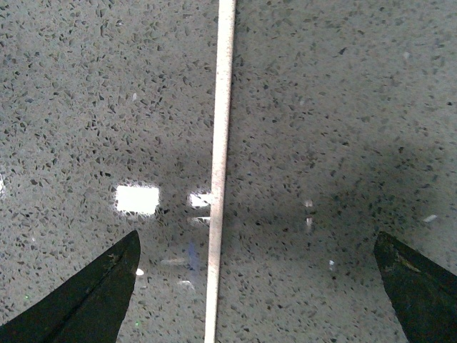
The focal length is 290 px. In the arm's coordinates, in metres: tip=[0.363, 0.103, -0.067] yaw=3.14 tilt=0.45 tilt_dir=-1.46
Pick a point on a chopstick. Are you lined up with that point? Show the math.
Chopstick: at (220, 164)
Where the gripper would land: (249, 216)
Error right in the picture ≈ -0.013 m
Error up in the picture ≈ 0.025 m
Picture right, in the arm's axes = (cos(yaw), sin(yaw)) = (cos(3.14), sin(3.14)) = (-1.000, 0.002)
Picture up, in the arm's axes = (-sin(yaw), cos(yaw)) = (-0.002, -1.000)
Move = error right × picture right + error up × picture up = -0.013 × (-1.000, 0.002) + 0.025 × (-0.002, -1.000) = (0.013, -0.025) m
Target = tip + move = (0.363, 0.103) + (0.013, -0.025) = (0.376, 0.078) m
Length of the move = √(0.013² + (-0.025)²) = 0.028 m
Lined up (within 0.02 m)? 0.028 ≥ 0.02, so no
